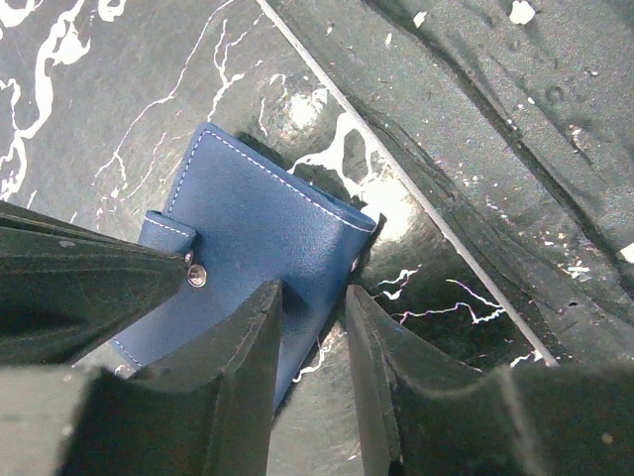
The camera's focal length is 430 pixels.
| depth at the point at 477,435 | 37mm |
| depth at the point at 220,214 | 155mm |
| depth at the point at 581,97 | 125mm |
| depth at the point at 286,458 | 175mm |
